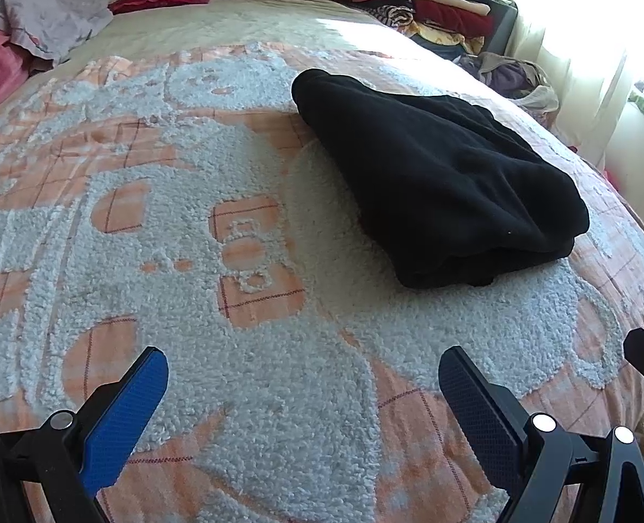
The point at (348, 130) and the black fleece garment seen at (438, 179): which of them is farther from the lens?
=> the point at (348, 130)
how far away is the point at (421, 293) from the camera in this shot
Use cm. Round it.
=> 20 cm
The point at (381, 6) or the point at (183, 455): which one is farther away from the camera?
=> the point at (381, 6)
